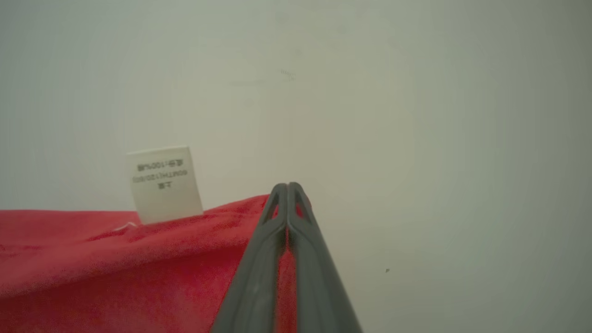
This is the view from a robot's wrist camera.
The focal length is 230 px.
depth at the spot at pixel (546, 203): 31.1 cm
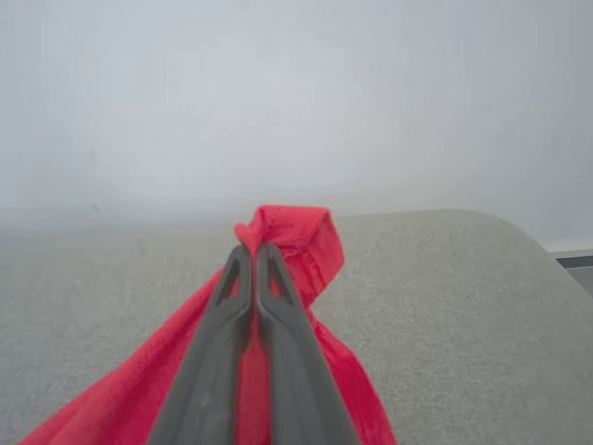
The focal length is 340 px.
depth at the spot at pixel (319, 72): 40.6 cm
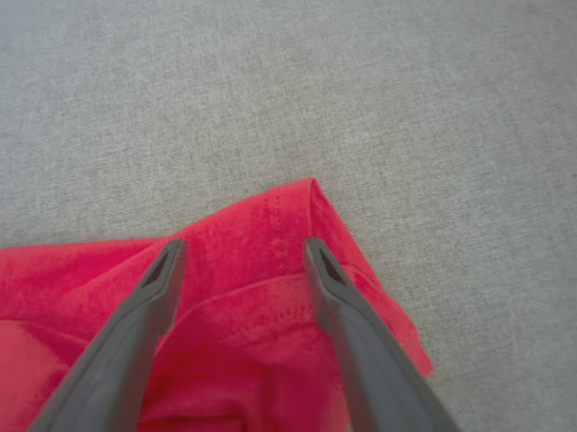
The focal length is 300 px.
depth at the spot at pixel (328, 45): 14.7 cm
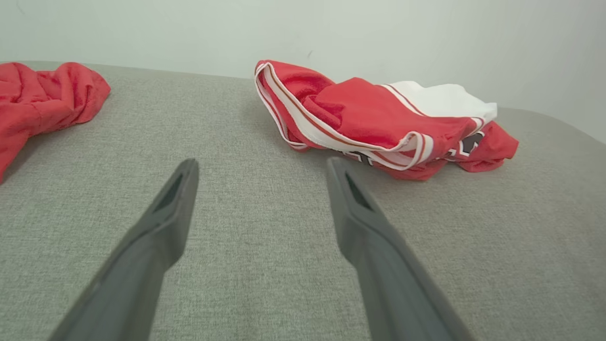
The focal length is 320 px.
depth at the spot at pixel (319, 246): 22.4 cm
